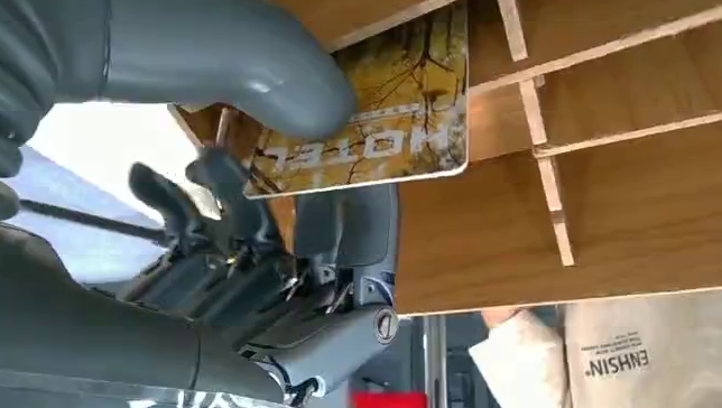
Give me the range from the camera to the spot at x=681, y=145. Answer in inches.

6.7 in.

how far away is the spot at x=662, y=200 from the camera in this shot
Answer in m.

0.164 m.

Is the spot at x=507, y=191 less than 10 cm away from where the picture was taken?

No.

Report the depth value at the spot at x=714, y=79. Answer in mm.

122 mm.

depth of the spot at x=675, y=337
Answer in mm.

683 mm.

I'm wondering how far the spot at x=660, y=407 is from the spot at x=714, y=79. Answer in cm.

68.5 cm.

